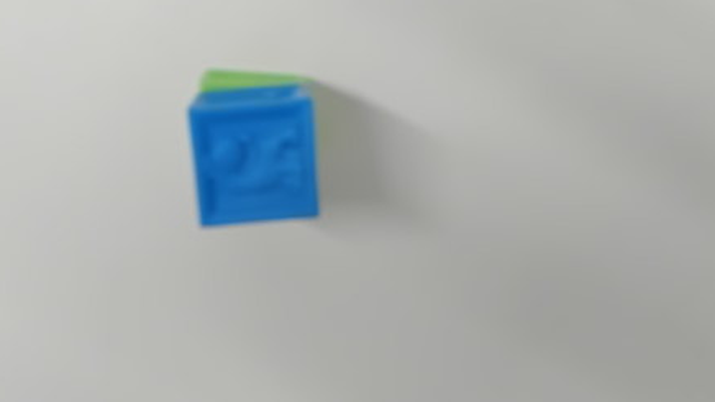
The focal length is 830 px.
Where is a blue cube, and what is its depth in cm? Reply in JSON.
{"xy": [251, 133], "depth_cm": 36.1}
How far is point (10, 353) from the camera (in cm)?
49.2
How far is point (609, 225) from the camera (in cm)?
47.1
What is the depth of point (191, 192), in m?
0.468
